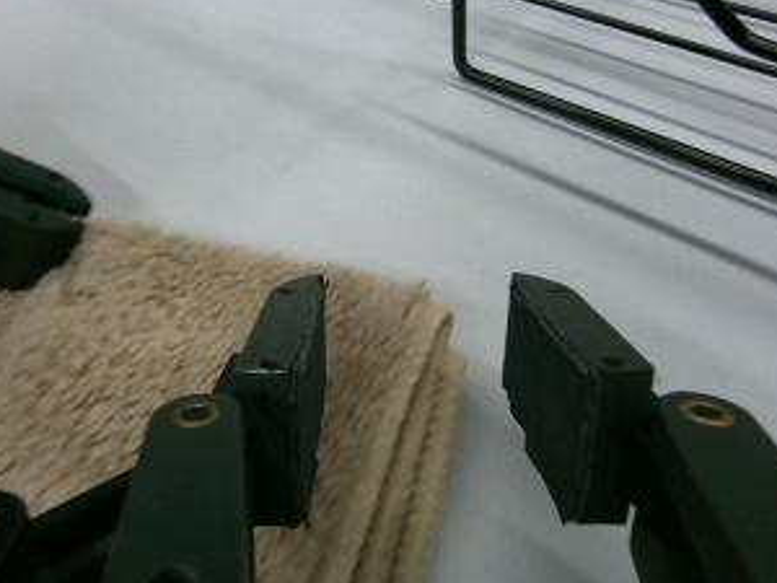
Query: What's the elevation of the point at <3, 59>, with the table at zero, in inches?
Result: 0.0 inches
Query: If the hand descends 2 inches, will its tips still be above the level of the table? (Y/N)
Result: N
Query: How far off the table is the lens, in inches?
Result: 4.8 inches
